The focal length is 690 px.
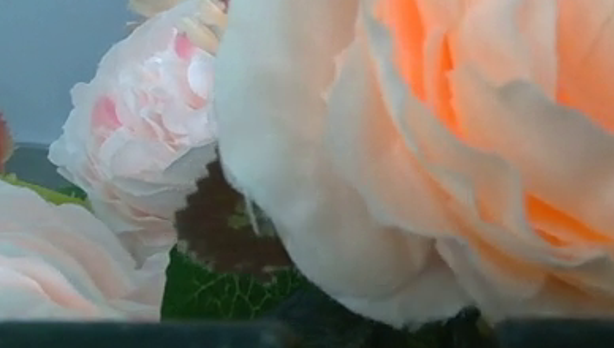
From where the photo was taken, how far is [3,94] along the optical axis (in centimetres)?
75.5

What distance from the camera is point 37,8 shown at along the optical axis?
0.637 m

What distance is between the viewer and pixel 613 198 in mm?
67

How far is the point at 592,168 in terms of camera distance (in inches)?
2.63

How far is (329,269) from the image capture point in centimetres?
7.5
